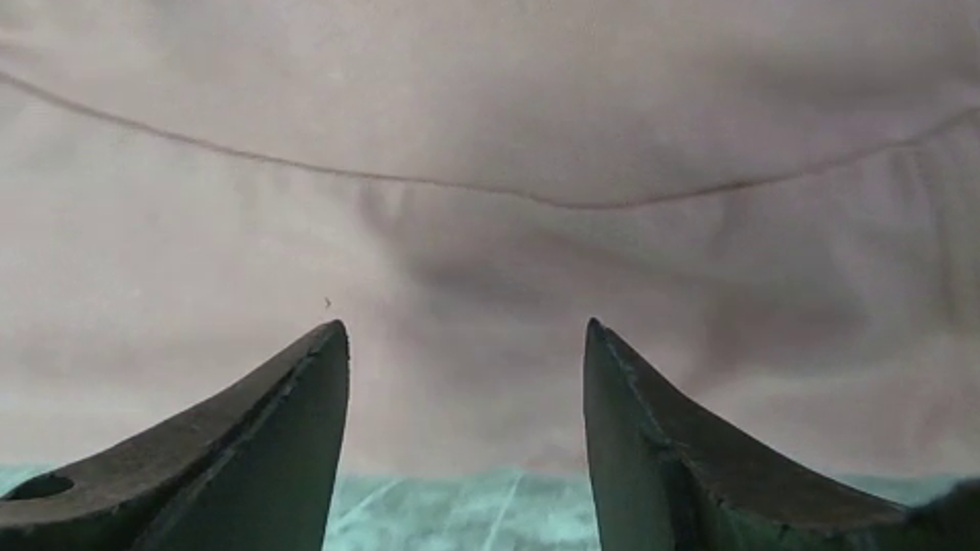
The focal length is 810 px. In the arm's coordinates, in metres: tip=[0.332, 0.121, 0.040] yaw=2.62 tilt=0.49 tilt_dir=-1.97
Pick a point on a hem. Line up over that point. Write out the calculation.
Hem: at (434, 371)
Going straight down, the gripper lands at: (477, 278)
Error right in the picture ≈ -0.010 m
Error up in the picture ≈ -0.024 m
Picture right, in the arm's axes = (cos(yaw), sin(yaw)) = (cos(2.62), sin(2.62)) = (-0.867, 0.498)
Picture up, in the arm's axes = (-sin(yaw), cos(yaw)) = (-0.498, -0.867)
Move = error right × picture right + error up × picture up = -0.010 × (-0.867, 0.498) + (-0.024) × (-0.498, -0.867) = (0.021, 0.016) m
Target = tip + move = (0.332, 0.121) + (0.021, 0.016) = (0.353, 0.137) m
Distance to move = √(0.021² + 0.016²) = 0.026 m
Already lined up (within 0.02 m)? 0.026 ≥ 0.02, so no
